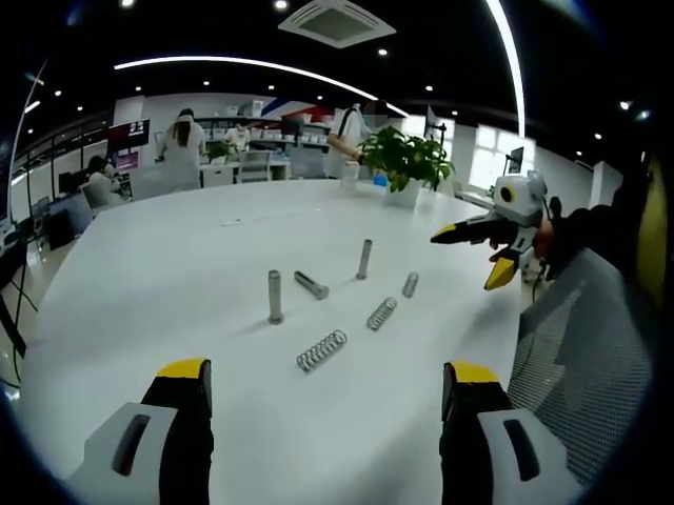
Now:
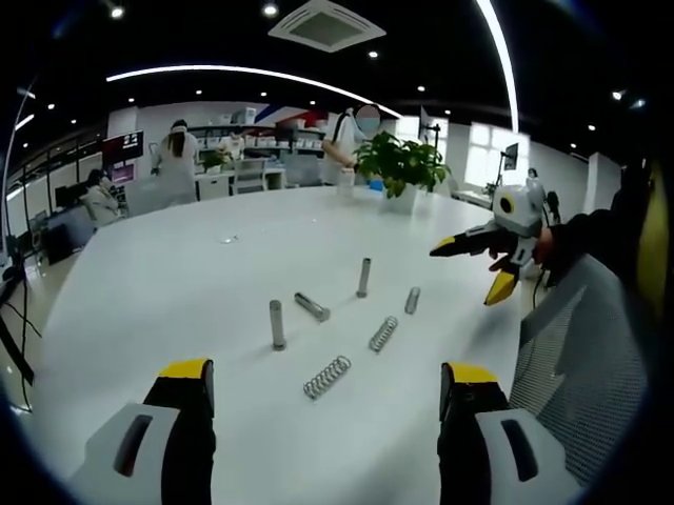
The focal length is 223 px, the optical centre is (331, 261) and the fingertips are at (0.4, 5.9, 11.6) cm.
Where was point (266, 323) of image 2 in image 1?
[264, 298]
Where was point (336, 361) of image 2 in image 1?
[332, 335]
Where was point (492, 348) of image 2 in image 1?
[491, 333]
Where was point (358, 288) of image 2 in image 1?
[358, 271]
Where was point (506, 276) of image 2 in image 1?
[505, 262]
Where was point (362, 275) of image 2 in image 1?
[363, 257]
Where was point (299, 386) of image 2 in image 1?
[292, 358]
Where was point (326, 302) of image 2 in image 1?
[325, 282]
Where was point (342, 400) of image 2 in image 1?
[337, 375]
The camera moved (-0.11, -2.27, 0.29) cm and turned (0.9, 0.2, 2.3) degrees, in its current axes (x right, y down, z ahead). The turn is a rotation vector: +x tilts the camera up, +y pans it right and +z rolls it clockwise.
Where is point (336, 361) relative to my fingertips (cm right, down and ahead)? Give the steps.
Same point in image 1: (332, 335)
Lens distortion: too large to triangulate
Estimated depth: about 20.5 cm
Right of the camera: about 0.5 cm
Down from the camera: about 9.9 cm
Offset = (right, down, depth) - fingertips = (0.5, 9.9, 20.5) - (0.4, 5.9, 11.6) = (0.1, 4.0, 8.9) cm
Between the fingers? no
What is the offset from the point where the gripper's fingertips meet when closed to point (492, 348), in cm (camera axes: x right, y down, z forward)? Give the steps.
Same point in image 1: (491, 333)
Lens distortion: too large to triangulate
Estimated depth: about 22.2 cm
Right of the camera: about 21.3 cm
Down from the camera: about 11.6 cm
Offset = (right, down, depth) - fingertips = (21.3, 11.6, 22.2) - (0.4, 5.9, 11.6) = (20.9, 5.7, 10.6) cm
Between the fingers? no
